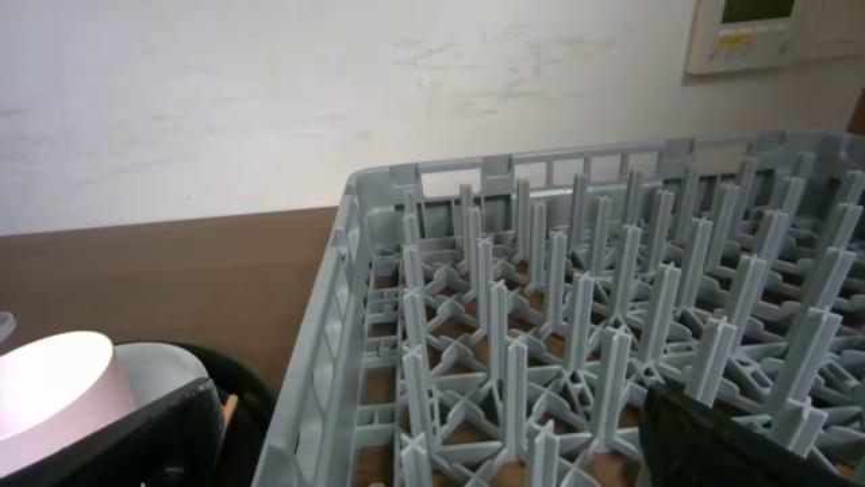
Input: In image terms, is the pink cup left of the end effector? Yes or no?
Output: yes
Input: How deep is the pink cup relative to the fingertips, in the gripper's pointing direction? Reply in plain English.
Output: The along-axis distance from the fingertips to the pink cup works out to 11.8 centimeters.
